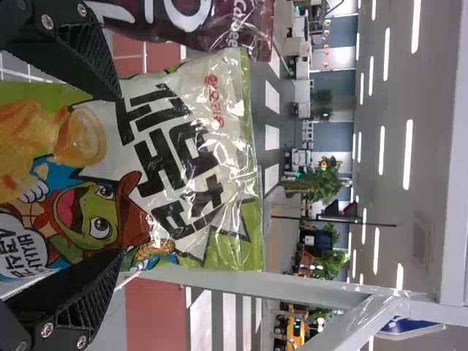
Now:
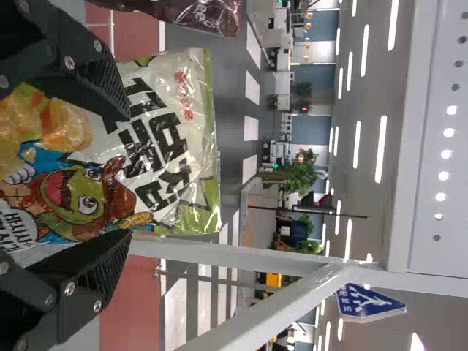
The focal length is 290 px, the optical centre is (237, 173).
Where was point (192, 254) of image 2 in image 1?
[228, 282]
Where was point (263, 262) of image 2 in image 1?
[302, 291]
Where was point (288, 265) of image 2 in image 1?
[332, 296]
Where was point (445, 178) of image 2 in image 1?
out of view
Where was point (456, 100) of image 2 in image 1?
out of view
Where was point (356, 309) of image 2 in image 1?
[390, 325]
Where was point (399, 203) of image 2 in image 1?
[450, 231]
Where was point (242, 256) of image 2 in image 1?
[279, 284]
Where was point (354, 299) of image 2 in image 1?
hidden
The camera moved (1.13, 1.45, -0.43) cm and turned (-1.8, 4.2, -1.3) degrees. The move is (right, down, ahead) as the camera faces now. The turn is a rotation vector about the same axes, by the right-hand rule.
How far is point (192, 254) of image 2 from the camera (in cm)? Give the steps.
In image 1: (228, 282)
Lens distortion: small
With the camera's turn undone = (228, 282) rotated by (1.8, -4.2, 1.3) degrees = (204, 272)
Shift in y = 272 - 254 = 18 px
Pixels from centre = 272 - 173 = 99 px
Depth = (focal length × move down - pixels from centre × move ahead) / shift = (290 × 1.45 - 99 × (-0.43)) / 18 = (420.5 - (-42.57)) / 18 = 463.07 / 18 = 25.7 cm
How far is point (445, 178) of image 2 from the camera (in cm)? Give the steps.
In image 1: out of view, so can't triangulate
Depth by eye ≈ 21.2 cm
